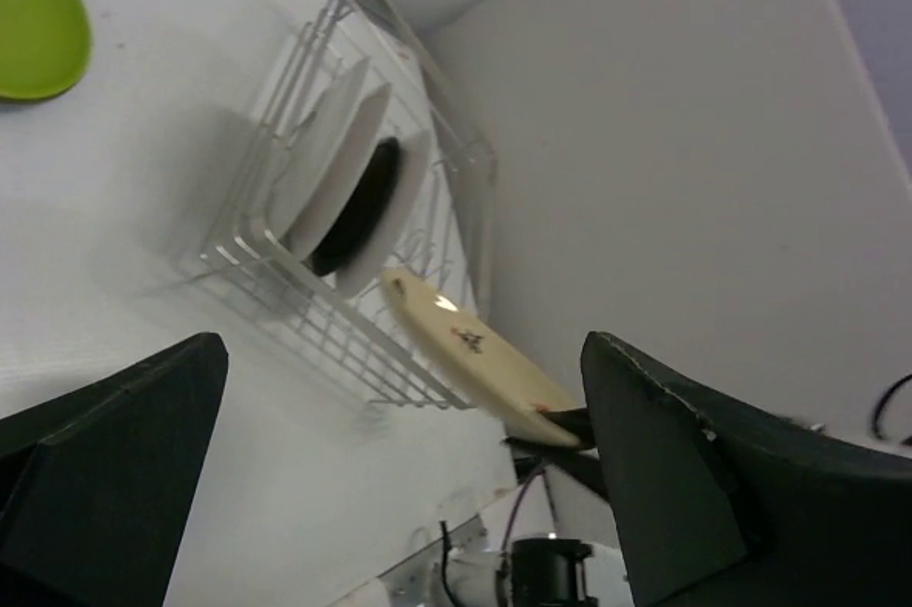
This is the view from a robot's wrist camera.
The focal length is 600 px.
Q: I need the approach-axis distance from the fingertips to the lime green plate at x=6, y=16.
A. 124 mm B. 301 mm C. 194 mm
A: B
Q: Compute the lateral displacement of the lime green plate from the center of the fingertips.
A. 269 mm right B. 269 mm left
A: B
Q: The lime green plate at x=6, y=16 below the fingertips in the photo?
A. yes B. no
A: B
